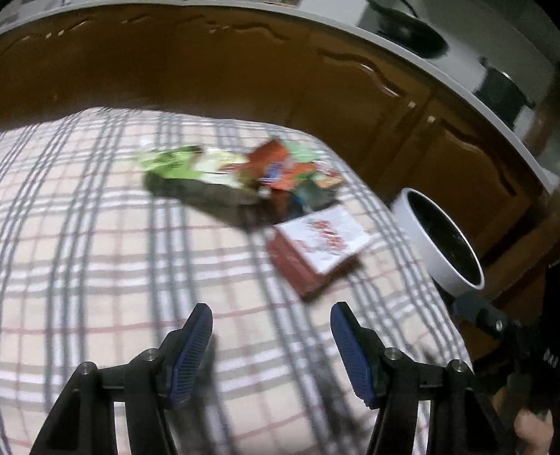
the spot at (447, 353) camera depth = 17.8 cm
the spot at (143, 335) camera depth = 12.1 cm
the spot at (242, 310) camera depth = 15.9 cm
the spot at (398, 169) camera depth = 70.1 cm
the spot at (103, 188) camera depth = 18.4 cm
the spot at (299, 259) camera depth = 17.3 cm
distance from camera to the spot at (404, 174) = 69.2 cm
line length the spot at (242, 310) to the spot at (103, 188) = 17.3 cm
